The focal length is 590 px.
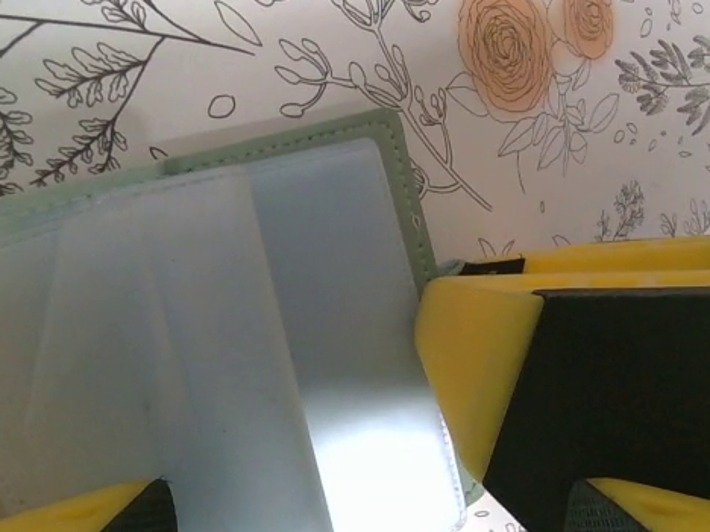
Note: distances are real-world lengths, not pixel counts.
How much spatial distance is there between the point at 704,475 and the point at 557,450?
21mm

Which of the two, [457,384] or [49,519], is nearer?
[49,519]

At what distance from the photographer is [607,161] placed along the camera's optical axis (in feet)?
0.642

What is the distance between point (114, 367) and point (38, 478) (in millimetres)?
20

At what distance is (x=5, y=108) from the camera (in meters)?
0.098

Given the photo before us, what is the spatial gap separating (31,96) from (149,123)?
20 mm

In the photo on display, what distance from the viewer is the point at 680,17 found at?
0.723 feet

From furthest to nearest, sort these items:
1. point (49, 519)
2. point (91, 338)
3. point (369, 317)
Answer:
point (369, 317) → point (91, 338) → point (49, 519)

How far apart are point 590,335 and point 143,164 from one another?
0.084 meters

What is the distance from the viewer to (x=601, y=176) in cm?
19.4

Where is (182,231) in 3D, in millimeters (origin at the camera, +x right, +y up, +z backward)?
(-31, 6, -106)

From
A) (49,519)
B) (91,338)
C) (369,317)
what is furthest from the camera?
(369,317)

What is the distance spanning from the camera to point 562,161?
0.597 ft

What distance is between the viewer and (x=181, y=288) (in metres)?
0.105

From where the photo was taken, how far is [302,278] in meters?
0.122

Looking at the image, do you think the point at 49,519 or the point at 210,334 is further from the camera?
the point at 210,334

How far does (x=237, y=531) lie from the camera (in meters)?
0.110

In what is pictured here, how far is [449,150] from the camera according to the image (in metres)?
0.155

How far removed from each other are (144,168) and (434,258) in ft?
0.233

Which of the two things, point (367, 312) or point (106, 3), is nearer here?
point (106, 3)

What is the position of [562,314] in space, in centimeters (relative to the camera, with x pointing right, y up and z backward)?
(3.2, -0.8, -9.1)

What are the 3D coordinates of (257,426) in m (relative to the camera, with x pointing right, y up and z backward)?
(-0.019, -0.031, -0.112)

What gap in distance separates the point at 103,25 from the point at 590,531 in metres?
0.118
